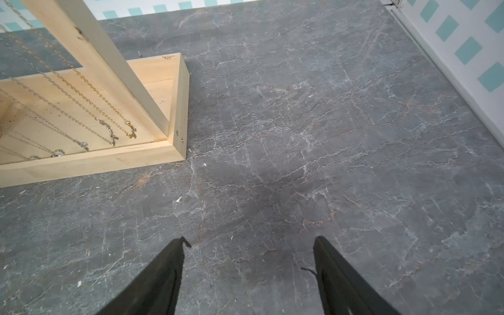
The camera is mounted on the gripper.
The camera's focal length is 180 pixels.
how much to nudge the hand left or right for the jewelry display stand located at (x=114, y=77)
Estimate: 101 millimeters to the left.
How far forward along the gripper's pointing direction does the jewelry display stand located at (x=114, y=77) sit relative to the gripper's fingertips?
Looks like 78 millimeters.
